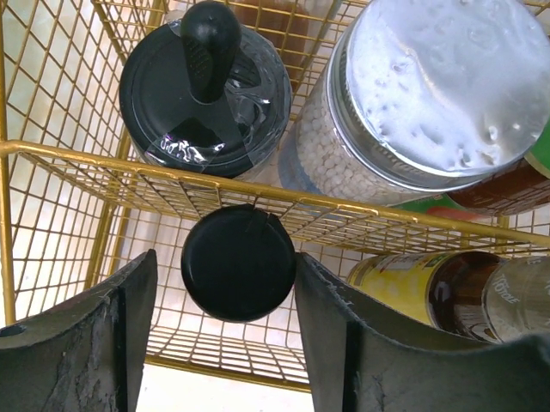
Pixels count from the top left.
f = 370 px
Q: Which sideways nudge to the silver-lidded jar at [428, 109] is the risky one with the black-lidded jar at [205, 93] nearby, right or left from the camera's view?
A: left
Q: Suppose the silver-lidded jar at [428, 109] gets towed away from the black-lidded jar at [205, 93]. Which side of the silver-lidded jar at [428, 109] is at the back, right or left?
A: left
